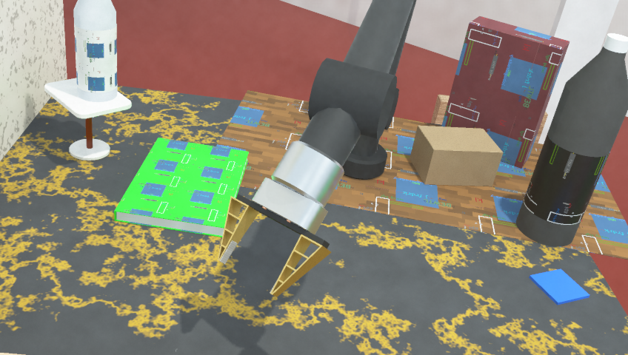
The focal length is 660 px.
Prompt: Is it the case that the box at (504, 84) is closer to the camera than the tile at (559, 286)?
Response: Nope

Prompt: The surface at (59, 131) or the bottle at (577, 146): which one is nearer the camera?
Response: The bottle at (577, 146)

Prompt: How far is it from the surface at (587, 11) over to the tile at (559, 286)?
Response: About 2014 millimetres

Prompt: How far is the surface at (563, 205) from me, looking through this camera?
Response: About 950 millimetres

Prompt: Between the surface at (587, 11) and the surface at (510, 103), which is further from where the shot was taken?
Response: The surface at (587, 11)

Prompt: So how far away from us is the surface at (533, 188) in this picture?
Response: About 977 millimetres

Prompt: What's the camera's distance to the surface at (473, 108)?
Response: About 1190 millimetres

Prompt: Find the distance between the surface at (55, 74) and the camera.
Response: About 1183 millimetres

